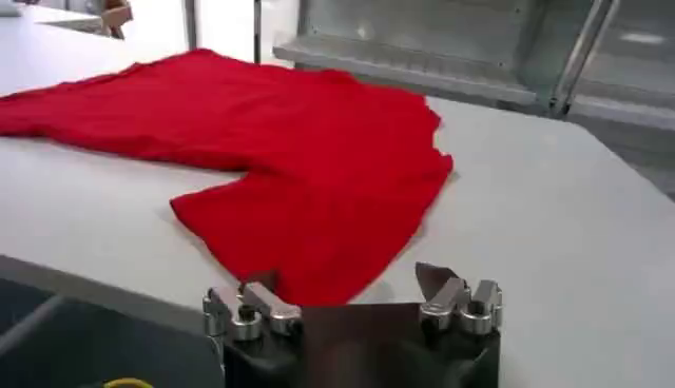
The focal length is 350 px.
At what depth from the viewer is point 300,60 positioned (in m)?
1.220

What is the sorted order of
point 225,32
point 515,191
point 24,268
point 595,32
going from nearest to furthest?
point 24,268, point 515,191, point 595,32, point 225,32

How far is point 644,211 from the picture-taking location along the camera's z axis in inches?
15.47

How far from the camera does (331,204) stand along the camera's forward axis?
316 millimetres

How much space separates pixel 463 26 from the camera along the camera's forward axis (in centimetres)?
137.8

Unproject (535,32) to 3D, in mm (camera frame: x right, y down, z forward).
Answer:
(739, -643, 1321)

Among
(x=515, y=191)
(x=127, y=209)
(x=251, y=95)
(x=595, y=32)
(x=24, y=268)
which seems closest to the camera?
(x=24, y=268)

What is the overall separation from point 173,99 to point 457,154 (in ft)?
1.310

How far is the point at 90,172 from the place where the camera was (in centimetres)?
32.0

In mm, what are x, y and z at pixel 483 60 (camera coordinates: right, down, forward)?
(582, -574, 1424)

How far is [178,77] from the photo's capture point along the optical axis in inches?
22.91

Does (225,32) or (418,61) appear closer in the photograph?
(418,61)

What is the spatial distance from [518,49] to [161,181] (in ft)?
4.852

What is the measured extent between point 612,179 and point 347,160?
1.176 feet

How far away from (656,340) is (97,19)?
129.3 centimetres

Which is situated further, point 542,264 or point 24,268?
point 542,264

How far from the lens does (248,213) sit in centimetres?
28.9

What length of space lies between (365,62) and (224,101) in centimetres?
79.1

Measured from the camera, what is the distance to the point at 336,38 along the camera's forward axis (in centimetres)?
149.0

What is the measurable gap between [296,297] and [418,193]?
0.181 m

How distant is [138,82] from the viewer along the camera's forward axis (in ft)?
1.763

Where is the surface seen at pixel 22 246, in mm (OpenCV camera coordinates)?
(-216, 31, 235)

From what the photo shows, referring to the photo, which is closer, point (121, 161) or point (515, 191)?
point (121, 161)
